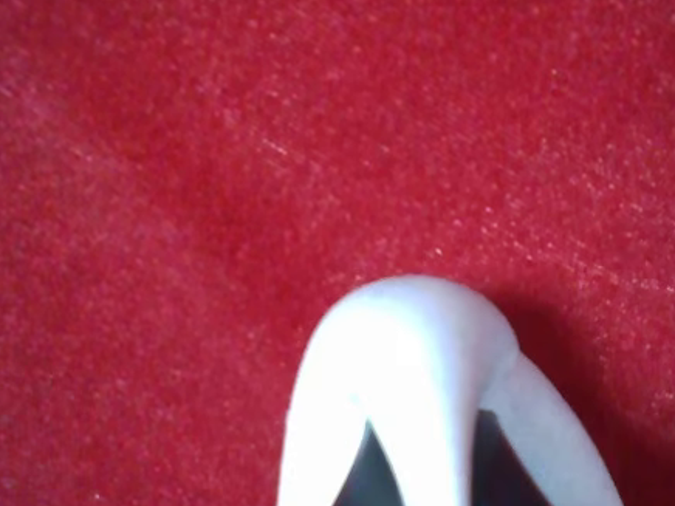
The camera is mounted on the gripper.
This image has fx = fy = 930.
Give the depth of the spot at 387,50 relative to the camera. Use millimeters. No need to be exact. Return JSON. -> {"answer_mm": 150}
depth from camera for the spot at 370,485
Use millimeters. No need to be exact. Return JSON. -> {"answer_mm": 97}
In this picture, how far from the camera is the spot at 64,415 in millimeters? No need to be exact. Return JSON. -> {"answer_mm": 172}
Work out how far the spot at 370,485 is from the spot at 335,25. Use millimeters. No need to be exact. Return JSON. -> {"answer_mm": 81}
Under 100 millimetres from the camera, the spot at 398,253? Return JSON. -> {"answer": false}
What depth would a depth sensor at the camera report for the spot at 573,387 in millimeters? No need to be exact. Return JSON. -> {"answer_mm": 162}
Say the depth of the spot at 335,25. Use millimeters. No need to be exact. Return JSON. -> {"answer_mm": 150}
